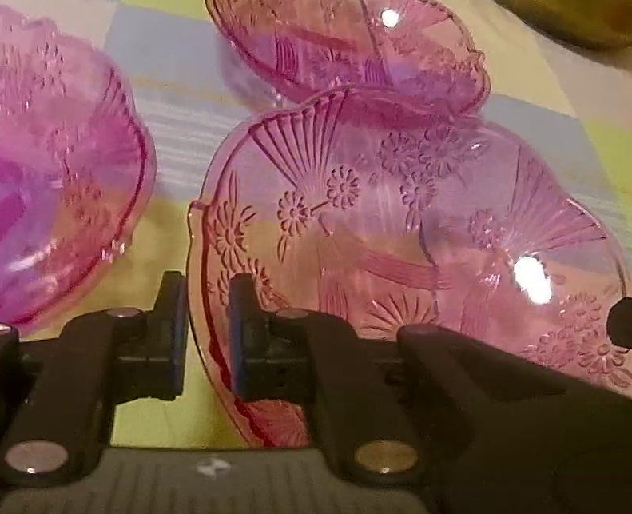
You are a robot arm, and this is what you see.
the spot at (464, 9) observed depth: 18.5 inches
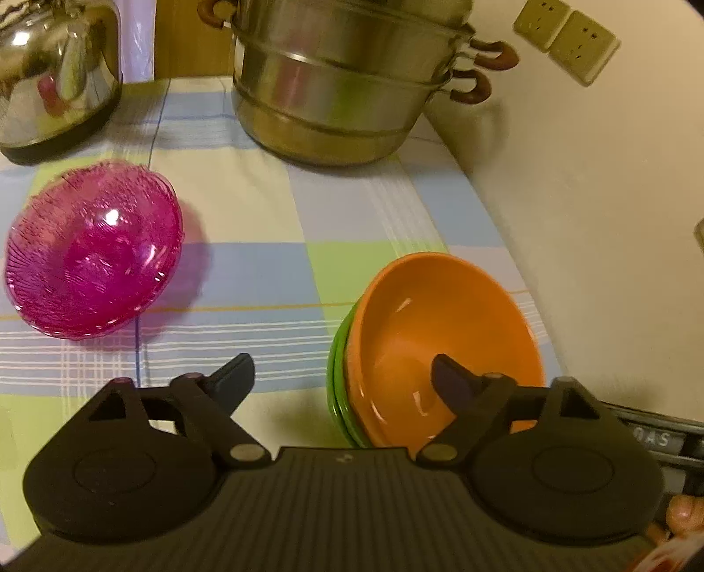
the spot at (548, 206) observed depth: 14.5 inches
